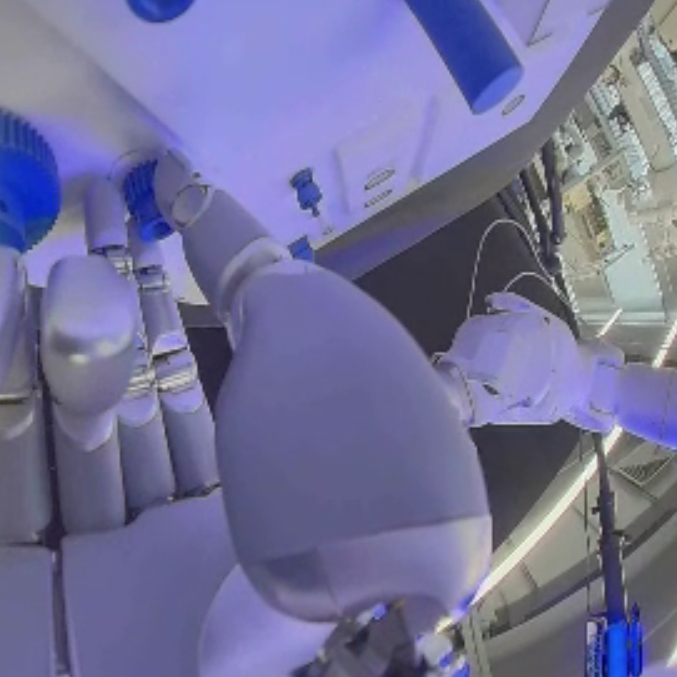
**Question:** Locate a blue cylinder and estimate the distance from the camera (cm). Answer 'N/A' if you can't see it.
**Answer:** <458, 23>, 6.7 cm

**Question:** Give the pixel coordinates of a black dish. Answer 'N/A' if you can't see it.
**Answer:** N/A

